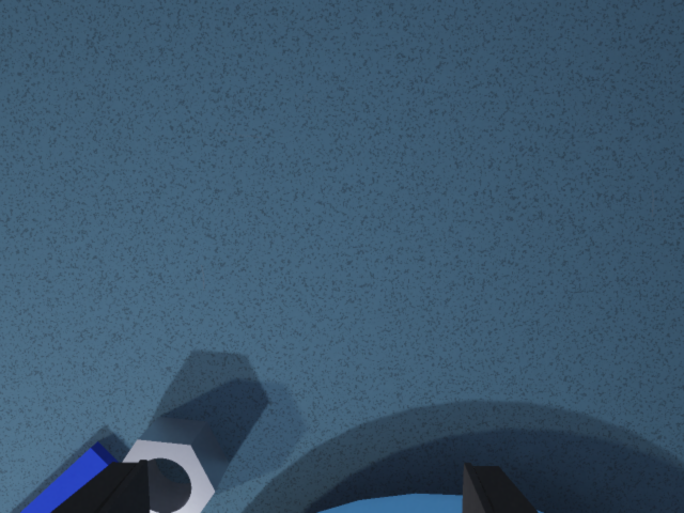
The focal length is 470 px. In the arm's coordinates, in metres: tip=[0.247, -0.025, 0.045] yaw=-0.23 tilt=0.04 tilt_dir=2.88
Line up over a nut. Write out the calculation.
Nut: pixel (187, 451)
Where the gripper would land: (333, 355)
Offset right in the picture ~ -0.058 m
Offset up in the picture ~ -0.035 m
Picture right, in the arm's axes = (cos(yaw), sin(yaw)) = (cos(-0.23), sin(-0.23)) = (0.974, -0.228)
Picture up, in the arm's axes = (-sin(yaw), cos(yaw)) = (0.228, 0.974)
Move = offset right * picture right + offset up * picture up = -0.058 * (0.974, -0.228) + (-0.035) * (0.228, 0.974) = (-0.064, -0.021) m
New position = tip + move = (0.247, -0.025) + (-0.064, -0.021) = (0.183, -0.046) m
Distance to move = sqrt((-0.064)**2 + (-0.021)**2) = 0.067 m
Lined up already (within 0.02 m)? 0.067 >= 0.02, so no
